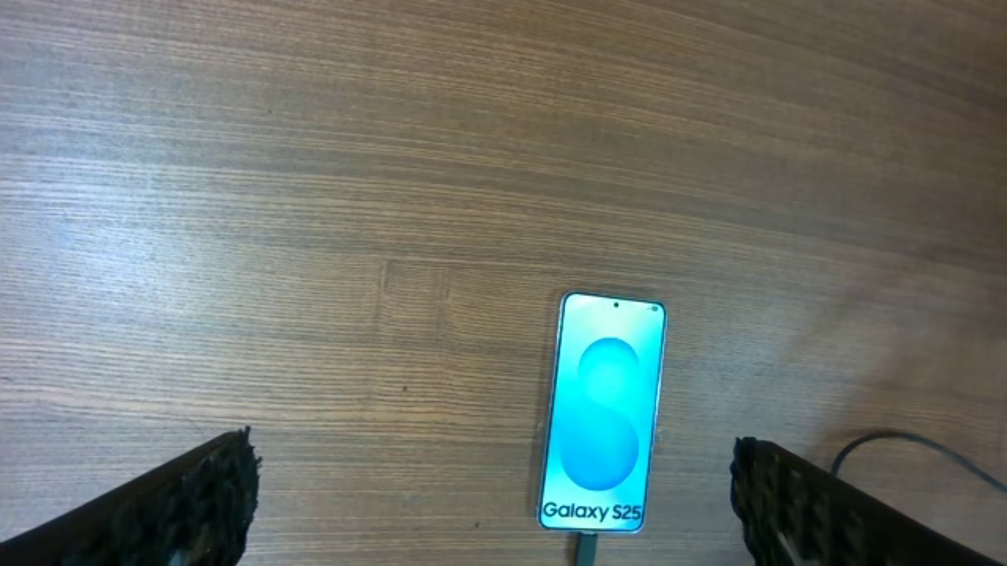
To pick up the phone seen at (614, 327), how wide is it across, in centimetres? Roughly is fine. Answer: 7
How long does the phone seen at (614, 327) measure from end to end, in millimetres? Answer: 144
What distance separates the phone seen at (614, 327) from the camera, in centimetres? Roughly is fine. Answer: 32
